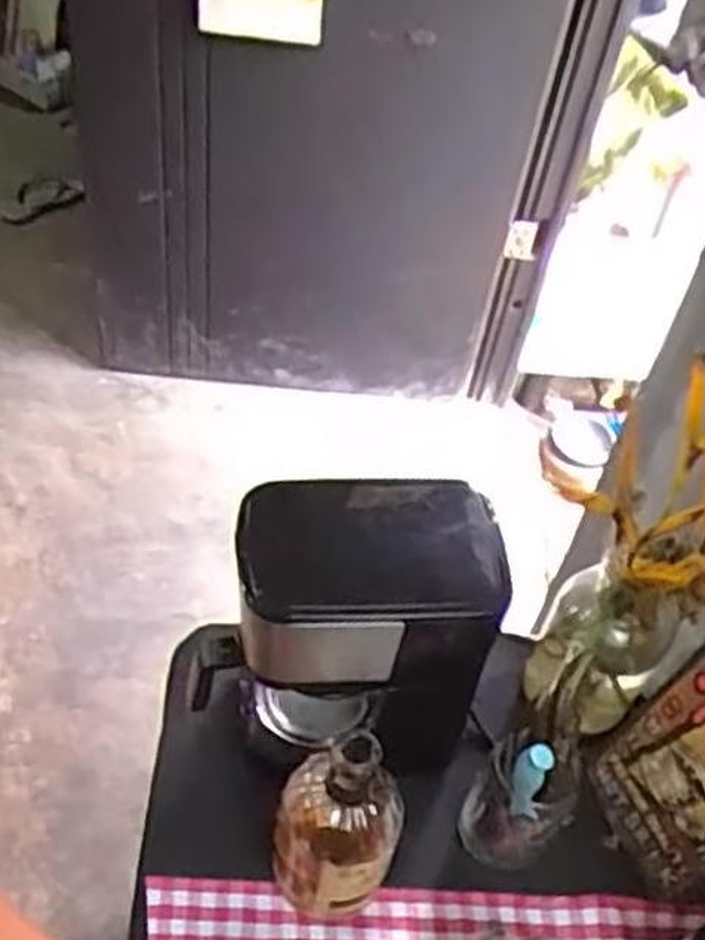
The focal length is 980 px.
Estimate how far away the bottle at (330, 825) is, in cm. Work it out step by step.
Edges: (345, 736), (344, 916)
Actual size ~ 13.7 cm
Size in the image = sqrt((345 - 344)**2 + (916 - 736)**2) = 180 px
Depth = focal length * actual size / size in the image = 980 * 13.7 / 180 = 74.6 cm
